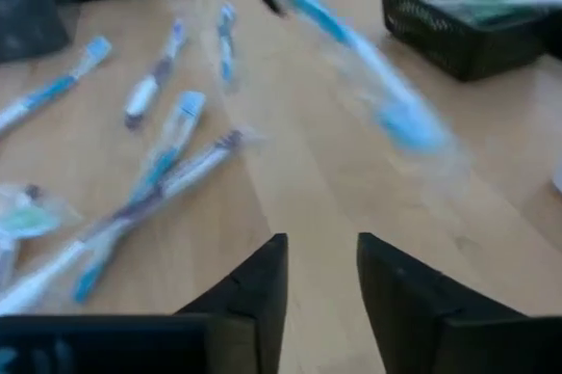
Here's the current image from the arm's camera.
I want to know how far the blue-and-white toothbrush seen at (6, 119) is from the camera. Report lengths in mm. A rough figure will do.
Around 296 mm
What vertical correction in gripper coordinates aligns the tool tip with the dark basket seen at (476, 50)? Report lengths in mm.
Up by 65 mm
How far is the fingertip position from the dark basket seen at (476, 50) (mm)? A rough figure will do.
Around 234 mm
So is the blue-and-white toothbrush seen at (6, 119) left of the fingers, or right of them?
Left
